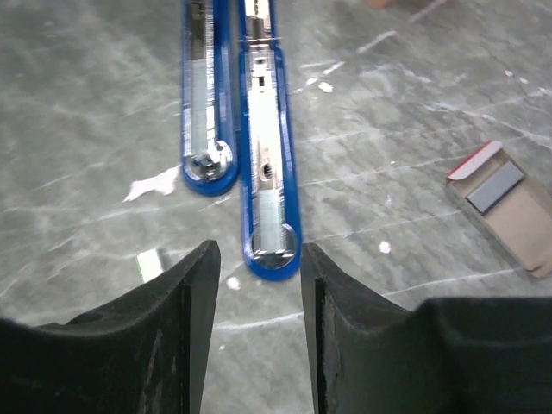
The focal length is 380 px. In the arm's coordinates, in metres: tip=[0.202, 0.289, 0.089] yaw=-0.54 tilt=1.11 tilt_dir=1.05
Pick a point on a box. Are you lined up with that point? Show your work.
Box: at (527, 220)
Spot straight below the gripper: (271, 266)
Offset right in the picture ≈ 0.156 m
Offset up in the picture ≈ 0.028 m
Picture right, in the arm's axes = (cos(yaw), sin(yaw)) = (cos(-0.54), sin(-0.54)) = (0.858, -0.514)
Picture up, in the arm's axes = (-sin(yaw), cos(yaw)) = (0.514, 0.858)
Move = offset right × picture right + offset up × picture up = 0.156 × (0.858, -0.514) + 0.028 × (0.514, 0.858) = (0.148, -0.056) m
Target = tip + move = (0.202, 0.289) + (0.148, -0.056) = (0.350, 0.233) m
Length of the move = √(0.148² + (-0.056)²) = 0.158 m
Lined up (within 0.02 m)? 0.158 ≥ 0.02, so no
